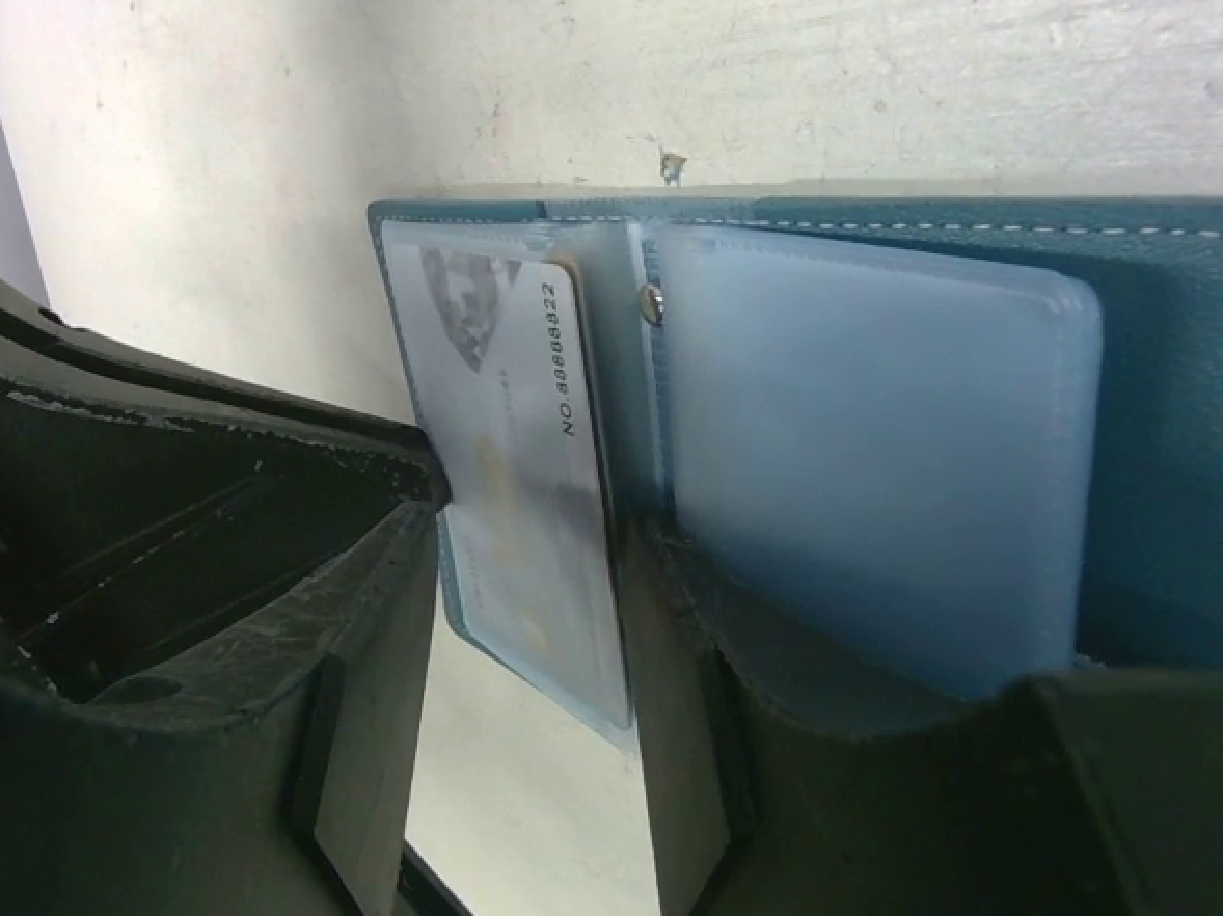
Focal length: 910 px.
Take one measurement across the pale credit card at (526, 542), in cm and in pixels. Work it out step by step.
True size ≈ 8.8 cm
Edges: (476, 255), (554, 699)
Apparent size = sqrt((554 - 476)^2 + (699 - 255)^2) = 451 px
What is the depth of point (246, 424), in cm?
16.1
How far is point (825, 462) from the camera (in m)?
0.113
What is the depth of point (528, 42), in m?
0.145
